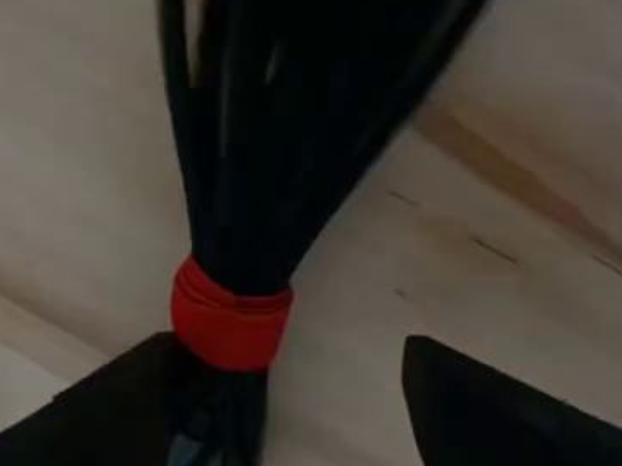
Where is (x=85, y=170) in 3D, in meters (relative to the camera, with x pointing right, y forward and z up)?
(-0.047, 0.112, 0.013)

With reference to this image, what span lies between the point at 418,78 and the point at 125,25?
0.054 m

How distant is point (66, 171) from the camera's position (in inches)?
4.43

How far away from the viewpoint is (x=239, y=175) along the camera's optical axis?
3.62 inches

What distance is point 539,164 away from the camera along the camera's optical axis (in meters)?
0.108

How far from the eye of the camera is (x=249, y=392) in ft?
0.363

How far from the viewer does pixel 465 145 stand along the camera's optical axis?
107mm

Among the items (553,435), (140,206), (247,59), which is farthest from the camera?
(140,206)

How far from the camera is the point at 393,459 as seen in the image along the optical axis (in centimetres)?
13.6

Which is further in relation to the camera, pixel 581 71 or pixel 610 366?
pixel 610 366

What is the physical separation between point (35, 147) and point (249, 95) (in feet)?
0.168

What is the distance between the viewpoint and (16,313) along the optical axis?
4.94 inches

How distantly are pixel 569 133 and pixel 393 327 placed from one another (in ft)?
0.164

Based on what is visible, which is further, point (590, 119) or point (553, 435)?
point (590, 119)

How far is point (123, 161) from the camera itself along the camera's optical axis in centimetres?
11.1

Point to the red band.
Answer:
[232, 309]

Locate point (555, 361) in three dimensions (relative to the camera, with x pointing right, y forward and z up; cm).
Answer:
(5.2, 12.4, -2.8)

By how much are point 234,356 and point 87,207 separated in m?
0.046
